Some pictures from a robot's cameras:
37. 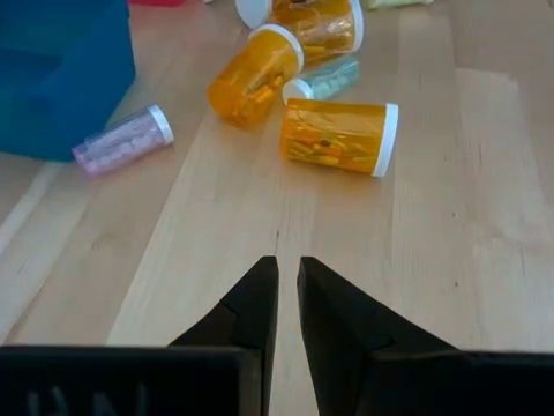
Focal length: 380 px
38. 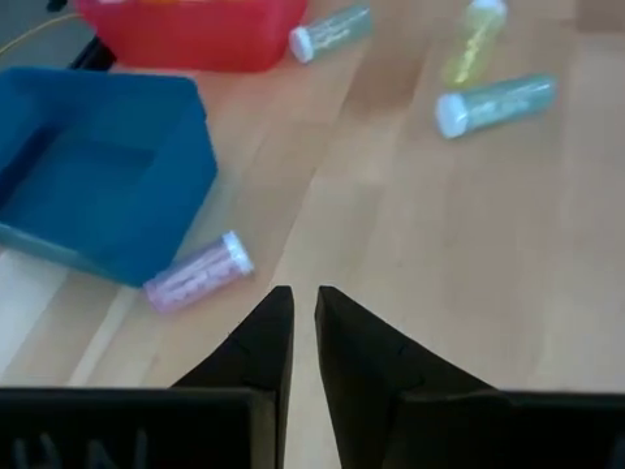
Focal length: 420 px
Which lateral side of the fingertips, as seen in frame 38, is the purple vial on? left
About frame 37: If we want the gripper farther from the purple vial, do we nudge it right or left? right
